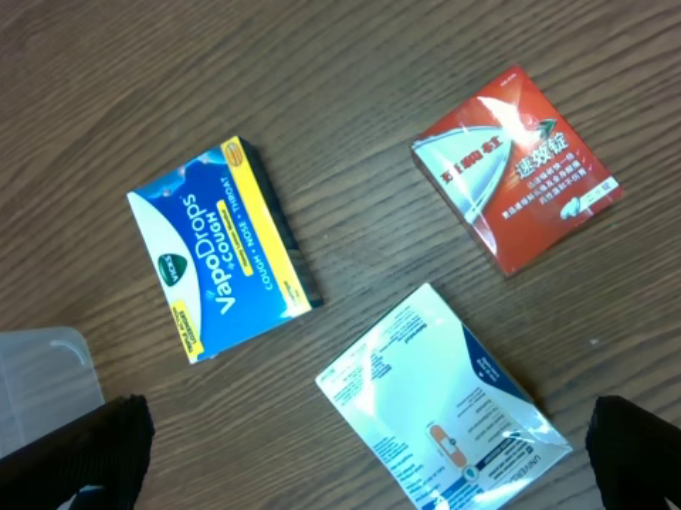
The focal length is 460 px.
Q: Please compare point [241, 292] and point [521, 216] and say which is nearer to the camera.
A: Point [521, 216] is closer.
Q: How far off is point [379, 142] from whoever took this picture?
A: Maybe 0.279 m.
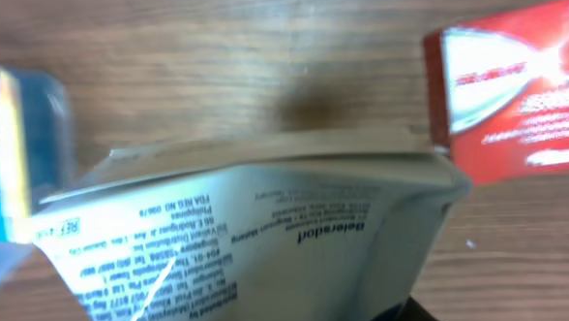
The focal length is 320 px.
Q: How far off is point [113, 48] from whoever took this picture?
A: Maybe 0.198 m.
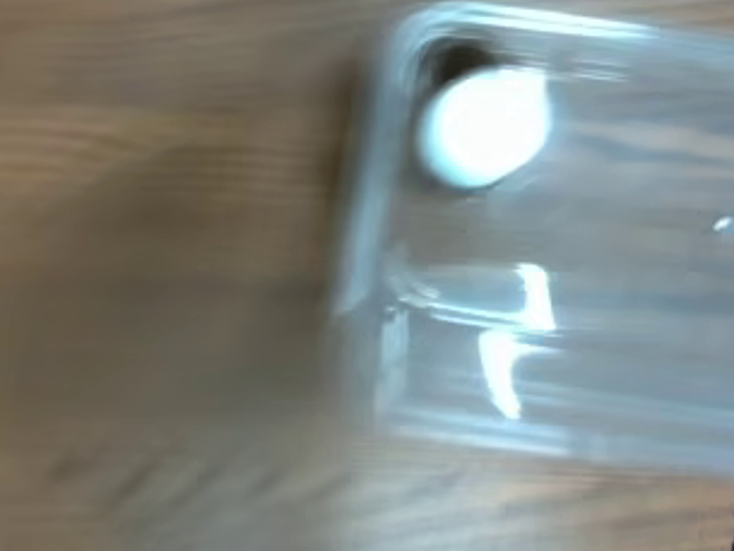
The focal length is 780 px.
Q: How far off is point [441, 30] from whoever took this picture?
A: Maybe 0.313 m.
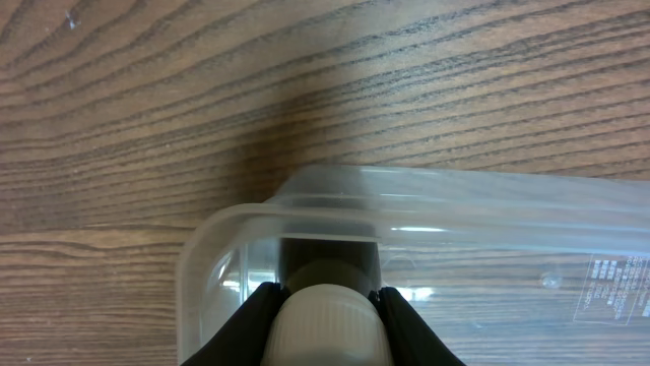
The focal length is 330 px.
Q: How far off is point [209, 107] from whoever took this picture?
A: Maybe 0.163 m.
